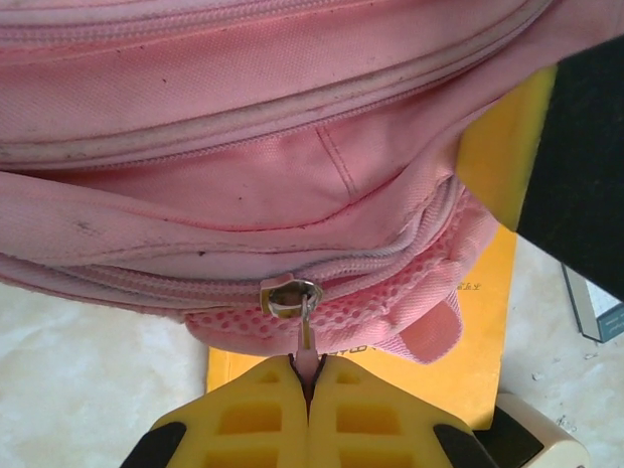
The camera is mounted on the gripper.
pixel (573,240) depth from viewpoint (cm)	7.6
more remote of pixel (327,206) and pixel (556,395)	pixel (556,395)
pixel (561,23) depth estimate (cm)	13.3
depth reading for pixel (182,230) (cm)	11.2
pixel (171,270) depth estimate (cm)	11.3
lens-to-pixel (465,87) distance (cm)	12.6
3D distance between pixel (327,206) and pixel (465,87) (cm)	5.8
